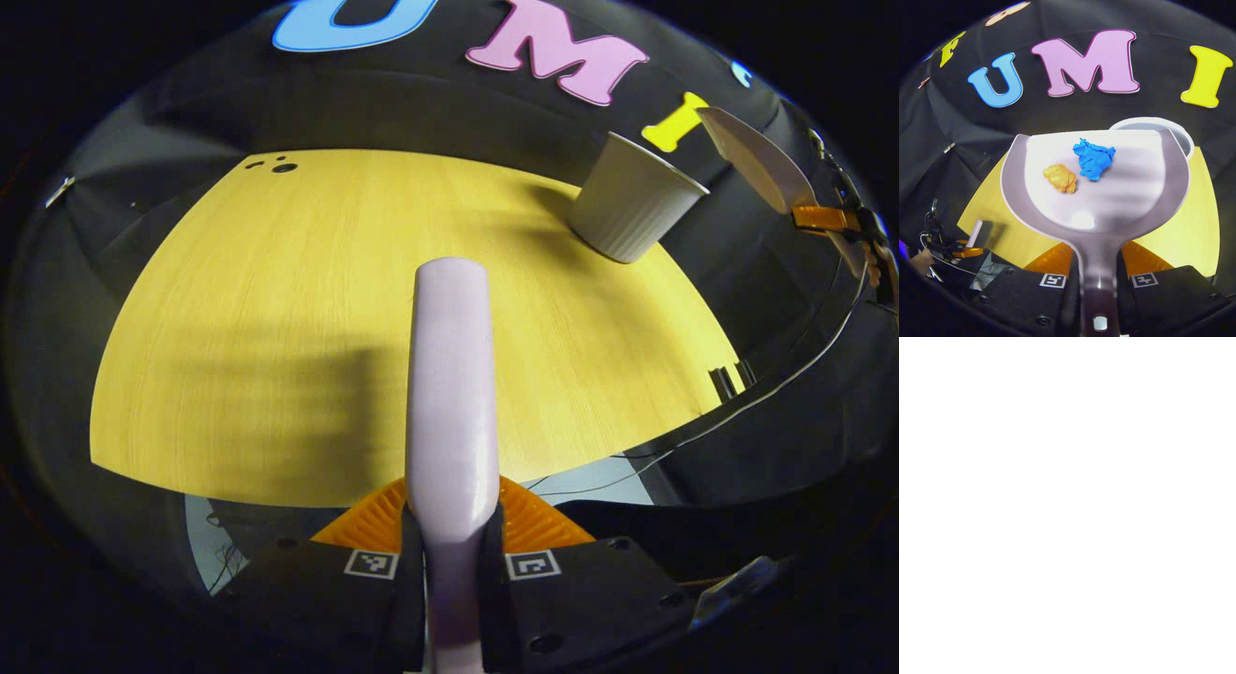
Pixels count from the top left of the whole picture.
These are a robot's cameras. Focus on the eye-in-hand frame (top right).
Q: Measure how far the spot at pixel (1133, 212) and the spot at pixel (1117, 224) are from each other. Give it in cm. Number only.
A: 2.3
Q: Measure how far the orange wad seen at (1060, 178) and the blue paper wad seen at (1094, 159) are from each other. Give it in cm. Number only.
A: 4.5
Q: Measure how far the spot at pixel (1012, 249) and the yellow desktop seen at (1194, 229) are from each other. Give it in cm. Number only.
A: 35.7
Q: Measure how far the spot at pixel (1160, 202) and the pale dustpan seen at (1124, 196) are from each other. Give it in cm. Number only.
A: 4.1
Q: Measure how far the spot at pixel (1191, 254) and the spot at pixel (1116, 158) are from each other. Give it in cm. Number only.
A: 22.7
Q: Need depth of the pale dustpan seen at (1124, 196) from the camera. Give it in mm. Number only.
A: 149
